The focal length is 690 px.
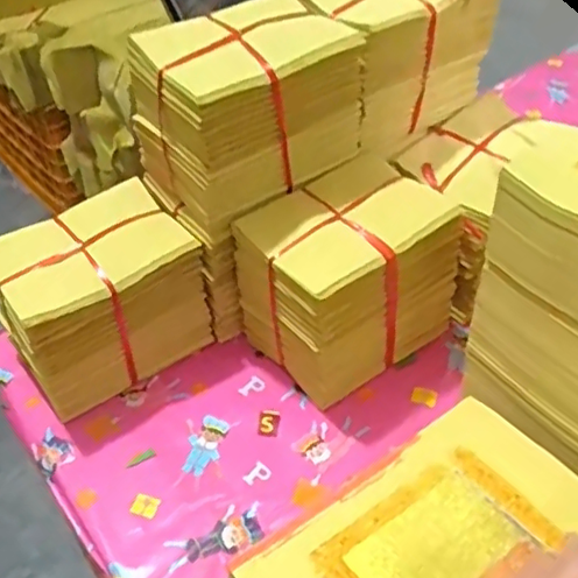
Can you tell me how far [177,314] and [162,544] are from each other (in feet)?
0.643

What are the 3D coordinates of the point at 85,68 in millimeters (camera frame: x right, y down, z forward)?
(-446, -483, 1500)

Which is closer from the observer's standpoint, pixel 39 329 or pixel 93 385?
pixel 39 329

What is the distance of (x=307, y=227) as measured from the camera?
0.559 metres

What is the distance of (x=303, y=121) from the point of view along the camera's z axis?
560mm

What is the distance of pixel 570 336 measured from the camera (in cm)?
48.1

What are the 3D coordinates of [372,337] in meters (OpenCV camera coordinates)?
(0.071, 0.042, 0.592)

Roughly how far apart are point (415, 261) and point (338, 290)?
8.5 cm

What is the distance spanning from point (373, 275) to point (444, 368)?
0.511ft

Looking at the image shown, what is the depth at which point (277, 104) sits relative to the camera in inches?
20.93

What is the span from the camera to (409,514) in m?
0.462

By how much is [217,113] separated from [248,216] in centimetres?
10.7

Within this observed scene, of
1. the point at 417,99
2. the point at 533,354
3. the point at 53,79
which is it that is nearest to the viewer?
the point at 533,354

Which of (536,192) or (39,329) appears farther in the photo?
(39,329)

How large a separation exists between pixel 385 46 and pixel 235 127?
0.153m

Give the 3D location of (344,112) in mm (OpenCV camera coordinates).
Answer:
(46, -147, 581)

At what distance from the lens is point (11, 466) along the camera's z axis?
1.351 m

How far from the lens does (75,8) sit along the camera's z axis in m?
1.642

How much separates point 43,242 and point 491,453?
39.7cm

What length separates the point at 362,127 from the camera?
618 mm

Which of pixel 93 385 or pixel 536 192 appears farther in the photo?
pixel 93 385

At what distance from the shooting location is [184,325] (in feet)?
2.044

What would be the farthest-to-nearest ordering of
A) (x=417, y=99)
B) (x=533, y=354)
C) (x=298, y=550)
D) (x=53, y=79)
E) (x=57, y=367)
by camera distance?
(x=53, y=79) > (x=417, y=99) > (x=57, y=367) > (x=533, y=354) > (x=298, y=550)
